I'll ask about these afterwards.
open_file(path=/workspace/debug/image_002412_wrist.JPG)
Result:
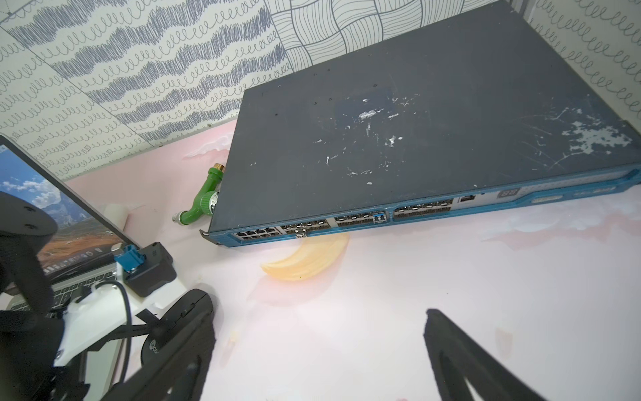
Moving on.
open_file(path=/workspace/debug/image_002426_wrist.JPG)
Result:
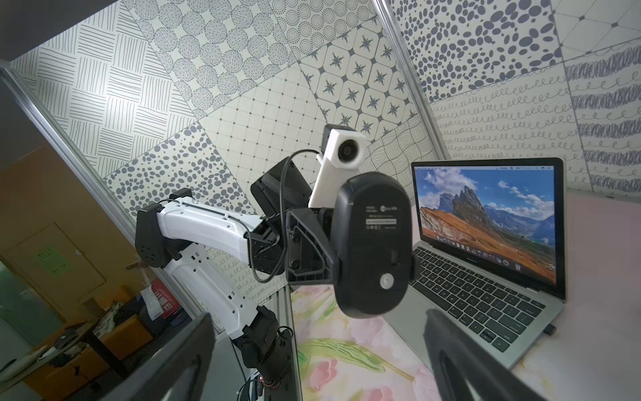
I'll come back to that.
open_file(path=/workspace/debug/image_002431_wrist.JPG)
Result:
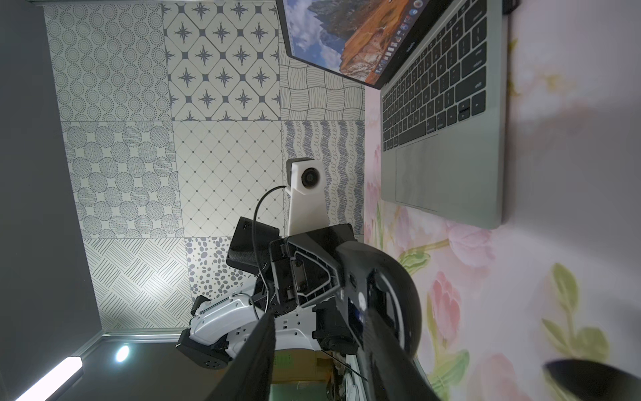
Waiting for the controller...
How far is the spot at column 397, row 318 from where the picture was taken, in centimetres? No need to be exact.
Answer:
around 12 cm
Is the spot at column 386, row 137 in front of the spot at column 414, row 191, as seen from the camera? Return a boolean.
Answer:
false
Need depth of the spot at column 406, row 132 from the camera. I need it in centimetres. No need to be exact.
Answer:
around 35 cm
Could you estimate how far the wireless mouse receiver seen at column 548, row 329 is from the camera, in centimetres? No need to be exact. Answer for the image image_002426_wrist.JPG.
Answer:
around 32 cm
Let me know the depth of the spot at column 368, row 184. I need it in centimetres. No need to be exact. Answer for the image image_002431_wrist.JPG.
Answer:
around 63 cm
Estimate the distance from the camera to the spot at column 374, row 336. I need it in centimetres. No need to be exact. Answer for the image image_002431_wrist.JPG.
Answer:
around 8 cm
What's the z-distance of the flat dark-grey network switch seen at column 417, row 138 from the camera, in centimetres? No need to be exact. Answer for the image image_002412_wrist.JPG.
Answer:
around 27 cm
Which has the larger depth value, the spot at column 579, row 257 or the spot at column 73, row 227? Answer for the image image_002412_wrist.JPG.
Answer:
the spot at column 73, row 227
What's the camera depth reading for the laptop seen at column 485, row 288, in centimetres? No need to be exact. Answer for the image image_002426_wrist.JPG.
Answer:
around 41 cm
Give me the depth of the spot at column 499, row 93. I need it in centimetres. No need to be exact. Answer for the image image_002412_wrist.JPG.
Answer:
around 26 cm
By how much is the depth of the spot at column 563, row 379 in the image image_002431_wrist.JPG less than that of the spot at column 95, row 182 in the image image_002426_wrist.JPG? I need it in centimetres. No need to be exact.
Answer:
50 cm
